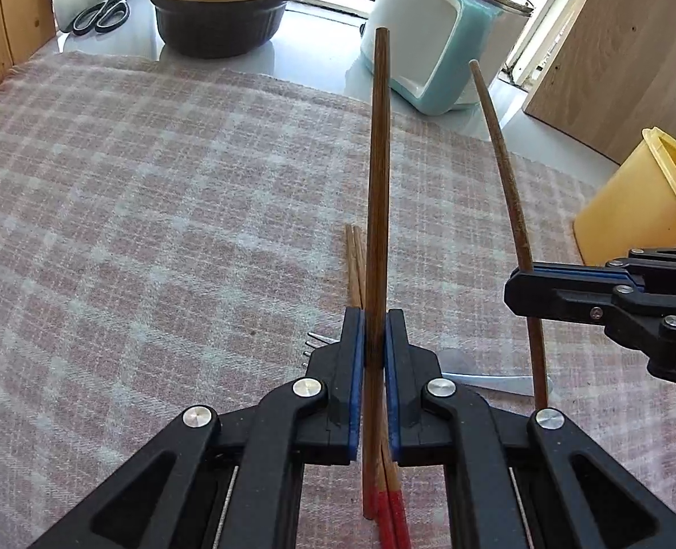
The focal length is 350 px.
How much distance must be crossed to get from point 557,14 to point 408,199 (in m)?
0.394

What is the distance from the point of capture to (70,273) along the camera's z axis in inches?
7.28

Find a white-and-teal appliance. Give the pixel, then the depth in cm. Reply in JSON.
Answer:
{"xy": [443, 39], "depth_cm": 25.8}

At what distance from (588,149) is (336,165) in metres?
0.429

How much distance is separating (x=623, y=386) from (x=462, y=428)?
0.300m

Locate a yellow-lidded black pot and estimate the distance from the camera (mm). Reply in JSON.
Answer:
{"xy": [221, 11], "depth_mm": 248}

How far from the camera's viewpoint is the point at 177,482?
0.178ft

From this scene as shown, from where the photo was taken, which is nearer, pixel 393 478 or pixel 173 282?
pixel 393 478

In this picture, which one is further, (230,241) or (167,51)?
(167,51)

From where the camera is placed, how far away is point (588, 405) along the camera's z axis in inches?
8.81

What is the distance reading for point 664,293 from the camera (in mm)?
108

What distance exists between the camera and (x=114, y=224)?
20.8 centimetres

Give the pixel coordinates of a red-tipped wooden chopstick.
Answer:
(379, 188)

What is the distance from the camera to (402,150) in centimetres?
30.0

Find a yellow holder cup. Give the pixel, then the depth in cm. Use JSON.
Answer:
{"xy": [650, 200], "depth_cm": 20.4}

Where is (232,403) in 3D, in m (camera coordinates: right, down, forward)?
(-0.059, 0.073, 0.182)

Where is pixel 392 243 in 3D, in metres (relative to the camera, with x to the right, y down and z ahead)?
(0.040, -0.023, 0.253)

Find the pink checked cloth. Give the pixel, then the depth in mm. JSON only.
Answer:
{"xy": [140, 210], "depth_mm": 217}

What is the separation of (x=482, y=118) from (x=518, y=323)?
25.7cm

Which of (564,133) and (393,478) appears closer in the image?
(393,478)

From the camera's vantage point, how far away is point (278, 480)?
0.187ft

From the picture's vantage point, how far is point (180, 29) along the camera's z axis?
26.5cm
